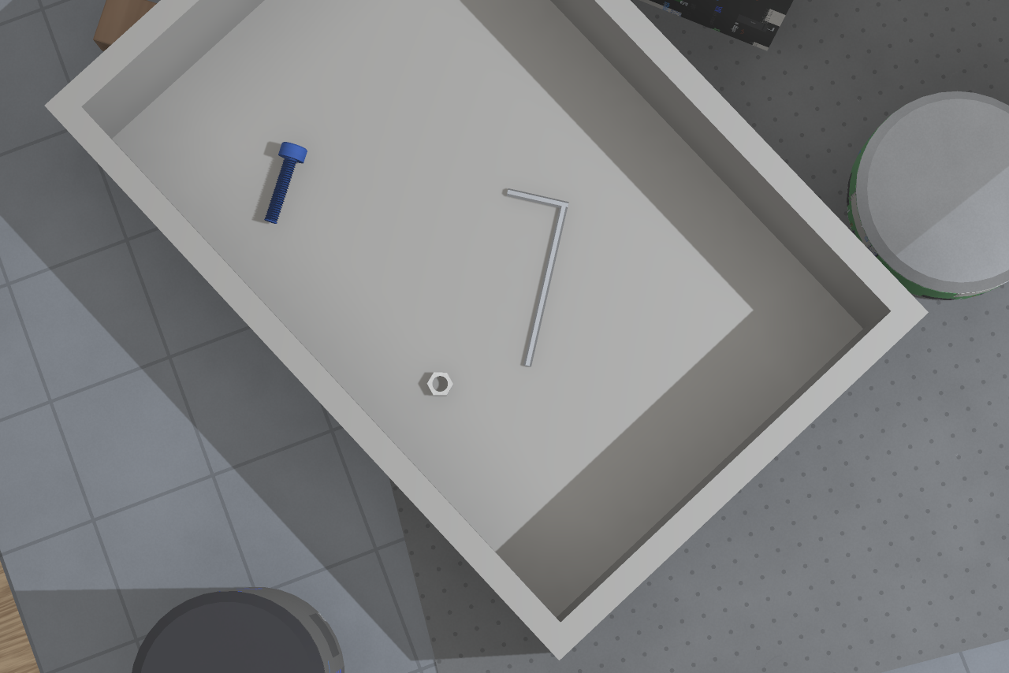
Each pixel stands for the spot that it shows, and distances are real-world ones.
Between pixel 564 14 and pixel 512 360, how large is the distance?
0.497ft

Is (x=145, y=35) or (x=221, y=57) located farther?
(x=221, y=57)

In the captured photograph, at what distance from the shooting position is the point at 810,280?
3.248 ft

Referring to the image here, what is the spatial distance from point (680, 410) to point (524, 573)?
0.095 m

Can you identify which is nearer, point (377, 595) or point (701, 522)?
point (701, 522)

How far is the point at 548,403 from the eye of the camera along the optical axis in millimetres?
985

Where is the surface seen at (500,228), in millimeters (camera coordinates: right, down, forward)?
(-2, -46, 992)

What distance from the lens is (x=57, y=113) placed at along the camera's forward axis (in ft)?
3.031

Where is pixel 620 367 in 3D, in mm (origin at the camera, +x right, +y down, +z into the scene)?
(49, 13, 987)

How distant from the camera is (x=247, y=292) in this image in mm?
917

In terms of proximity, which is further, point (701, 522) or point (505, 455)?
point (505, 455)

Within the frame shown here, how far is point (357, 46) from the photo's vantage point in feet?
3.280

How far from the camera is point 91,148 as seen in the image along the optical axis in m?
0.923

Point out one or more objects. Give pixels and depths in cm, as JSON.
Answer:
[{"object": "hex key", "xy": [549, 264], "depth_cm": 98.8}]

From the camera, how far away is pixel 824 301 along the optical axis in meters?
0.989

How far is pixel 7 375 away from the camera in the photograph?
99.1 cm

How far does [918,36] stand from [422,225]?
0.754ft

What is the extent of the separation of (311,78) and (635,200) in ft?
0.489
